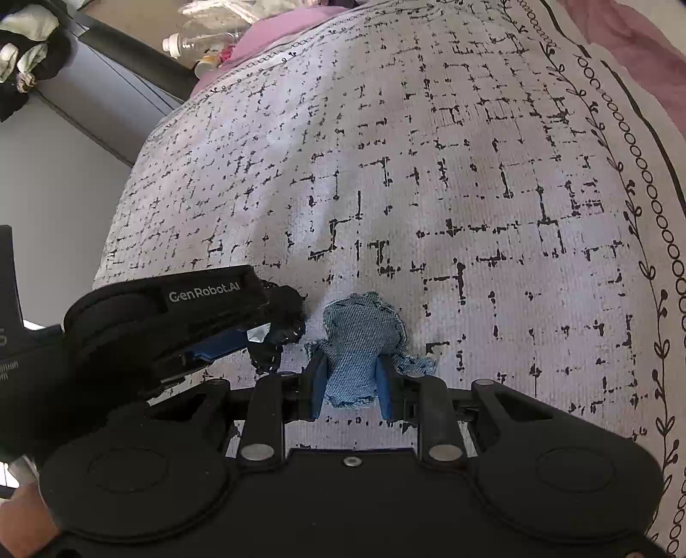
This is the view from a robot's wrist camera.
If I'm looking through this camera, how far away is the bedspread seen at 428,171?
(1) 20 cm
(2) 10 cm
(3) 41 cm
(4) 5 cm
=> 1
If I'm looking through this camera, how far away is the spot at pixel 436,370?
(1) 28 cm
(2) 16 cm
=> 2
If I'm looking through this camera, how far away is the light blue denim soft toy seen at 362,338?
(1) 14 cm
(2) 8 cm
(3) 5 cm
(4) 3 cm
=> 1
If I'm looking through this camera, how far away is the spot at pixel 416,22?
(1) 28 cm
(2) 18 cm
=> 1
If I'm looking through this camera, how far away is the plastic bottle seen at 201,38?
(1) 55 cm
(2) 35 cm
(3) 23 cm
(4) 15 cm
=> 1
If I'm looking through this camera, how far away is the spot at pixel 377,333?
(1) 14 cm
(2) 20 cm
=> 1
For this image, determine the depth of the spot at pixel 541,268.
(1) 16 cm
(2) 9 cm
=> 1
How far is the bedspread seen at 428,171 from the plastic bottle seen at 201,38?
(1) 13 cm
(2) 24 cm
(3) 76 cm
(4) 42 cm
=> 3
